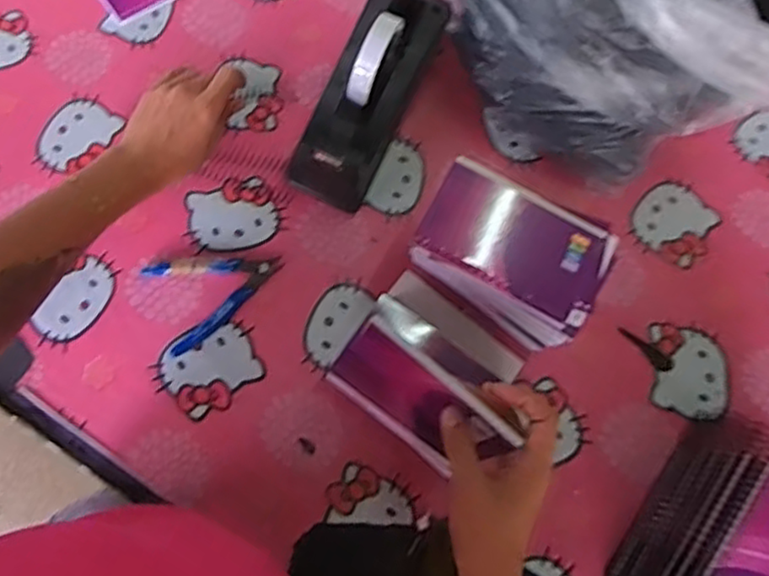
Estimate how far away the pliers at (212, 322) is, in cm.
60.3
